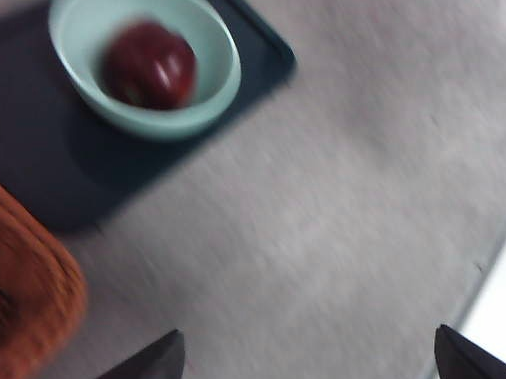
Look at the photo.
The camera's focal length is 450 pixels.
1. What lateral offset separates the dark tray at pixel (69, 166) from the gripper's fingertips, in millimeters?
left by 173 millimeters
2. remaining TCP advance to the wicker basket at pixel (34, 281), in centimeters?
roughly 11.9 centimeters
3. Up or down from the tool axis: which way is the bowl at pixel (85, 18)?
up
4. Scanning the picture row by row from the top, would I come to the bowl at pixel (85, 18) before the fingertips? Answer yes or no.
yes
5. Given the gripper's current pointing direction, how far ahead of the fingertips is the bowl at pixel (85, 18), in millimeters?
roughly 258 millimeters
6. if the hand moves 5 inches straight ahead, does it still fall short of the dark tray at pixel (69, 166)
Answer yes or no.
yes
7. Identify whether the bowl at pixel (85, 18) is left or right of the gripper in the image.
left
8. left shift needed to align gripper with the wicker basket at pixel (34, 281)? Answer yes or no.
yes
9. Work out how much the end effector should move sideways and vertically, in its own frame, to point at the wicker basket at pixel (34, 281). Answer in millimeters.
left by 152 millimeters, down by 42 millimeters
